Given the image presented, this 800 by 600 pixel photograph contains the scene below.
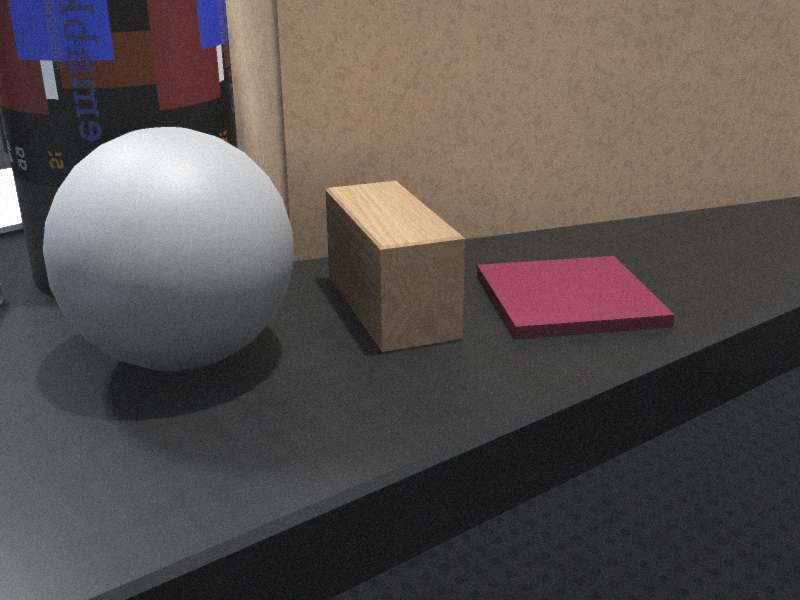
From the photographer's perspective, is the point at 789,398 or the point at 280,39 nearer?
the point at 280,39

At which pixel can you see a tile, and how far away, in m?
[571,297], 0.285 m

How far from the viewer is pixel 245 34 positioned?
355mm

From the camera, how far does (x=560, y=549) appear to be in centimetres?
120.0

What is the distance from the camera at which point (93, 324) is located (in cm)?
22.3

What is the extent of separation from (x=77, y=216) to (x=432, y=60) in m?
0.149

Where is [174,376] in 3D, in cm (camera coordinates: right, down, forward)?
(-6.3, 2.1, 24.8)

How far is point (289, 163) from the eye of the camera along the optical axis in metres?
0.312

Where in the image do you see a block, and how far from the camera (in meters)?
[396,265], 0.249 meters

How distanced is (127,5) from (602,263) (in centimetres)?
17.6

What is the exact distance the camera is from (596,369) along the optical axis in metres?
0.250

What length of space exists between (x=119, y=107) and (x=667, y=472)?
1.245 meters

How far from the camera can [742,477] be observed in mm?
1347

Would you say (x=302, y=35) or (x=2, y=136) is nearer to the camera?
(x=302, y=35)

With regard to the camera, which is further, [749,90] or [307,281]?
[749,90]

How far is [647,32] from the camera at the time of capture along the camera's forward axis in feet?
1.109

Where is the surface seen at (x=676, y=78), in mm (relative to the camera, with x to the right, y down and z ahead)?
(110, -88, 350)

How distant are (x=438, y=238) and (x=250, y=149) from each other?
16.1cm

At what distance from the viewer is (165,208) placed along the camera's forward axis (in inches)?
8.40
